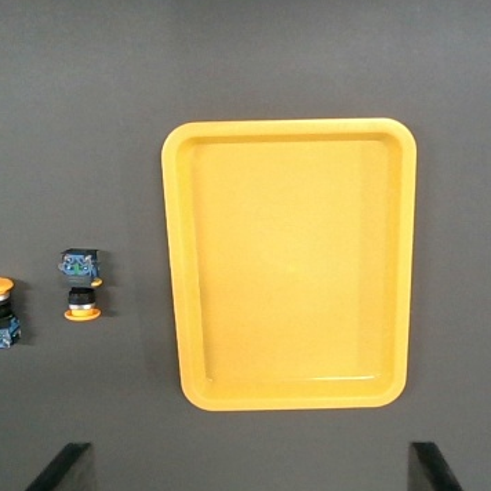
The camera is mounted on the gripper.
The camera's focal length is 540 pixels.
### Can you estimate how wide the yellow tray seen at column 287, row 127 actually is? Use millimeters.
266mm

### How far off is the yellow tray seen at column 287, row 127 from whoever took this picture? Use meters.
0.55m

